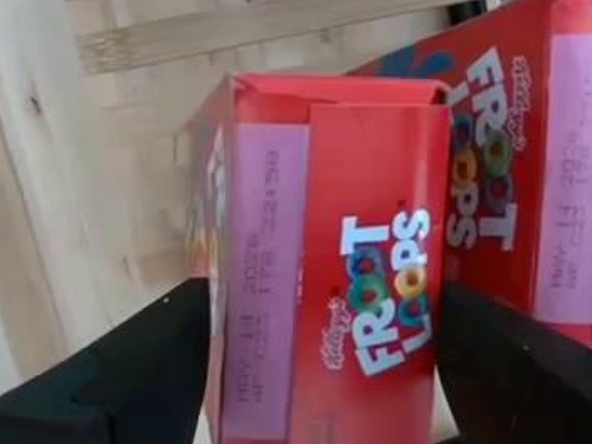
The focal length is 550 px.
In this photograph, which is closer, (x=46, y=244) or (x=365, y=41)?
(x=365, y=41)

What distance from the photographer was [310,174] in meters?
0.091

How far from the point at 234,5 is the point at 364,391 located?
15.9cm

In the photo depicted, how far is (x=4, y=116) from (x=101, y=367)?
0.909 ft

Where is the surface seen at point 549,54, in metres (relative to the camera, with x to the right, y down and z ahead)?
(0.046, -0.030, 0.100)

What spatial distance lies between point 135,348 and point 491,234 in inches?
3.04

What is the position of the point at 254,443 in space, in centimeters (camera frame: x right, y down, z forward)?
(-0.7, 3.8, 9.4)

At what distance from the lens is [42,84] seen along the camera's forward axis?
300 millimetres

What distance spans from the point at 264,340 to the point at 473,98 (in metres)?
0.071

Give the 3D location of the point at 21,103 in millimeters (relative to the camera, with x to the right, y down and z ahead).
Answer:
(-155, -67, 297)

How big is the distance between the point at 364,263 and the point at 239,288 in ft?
0.071

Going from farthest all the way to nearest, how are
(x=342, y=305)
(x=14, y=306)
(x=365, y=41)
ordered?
(x=14, y=306) > (x=365, y=41) > (x=342, y=305)

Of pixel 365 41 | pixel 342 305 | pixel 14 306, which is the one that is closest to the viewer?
pixel 342 305

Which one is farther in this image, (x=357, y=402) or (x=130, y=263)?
(x=130, y=263)

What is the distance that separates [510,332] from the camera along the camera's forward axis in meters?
0.082

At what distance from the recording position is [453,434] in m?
0.428

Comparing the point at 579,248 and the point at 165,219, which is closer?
the point at 579,248

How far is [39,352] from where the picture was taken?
303mm

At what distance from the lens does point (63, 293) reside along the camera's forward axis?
30.6 centimetres

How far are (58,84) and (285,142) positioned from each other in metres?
0.260

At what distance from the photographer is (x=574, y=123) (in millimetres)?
101

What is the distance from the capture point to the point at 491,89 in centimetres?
11.5

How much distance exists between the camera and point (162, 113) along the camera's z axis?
0.205m
